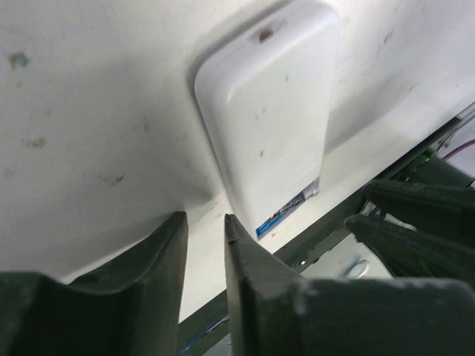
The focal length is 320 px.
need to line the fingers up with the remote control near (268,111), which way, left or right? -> The answer is right.
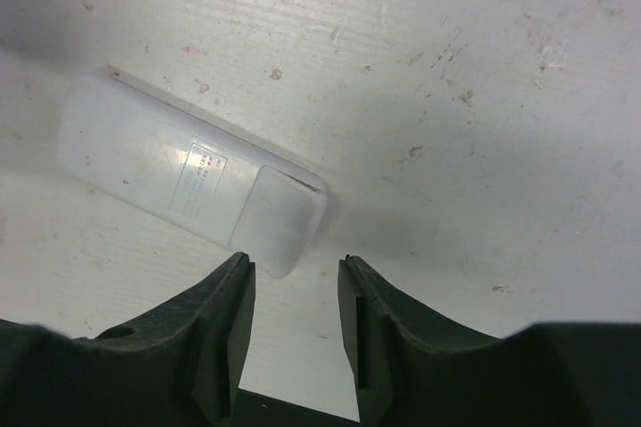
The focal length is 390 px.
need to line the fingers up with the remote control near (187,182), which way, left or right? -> The answer is left.
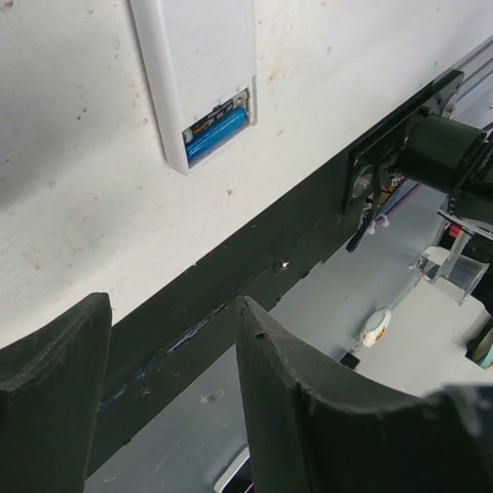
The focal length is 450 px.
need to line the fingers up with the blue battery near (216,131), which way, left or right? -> The answer is right.
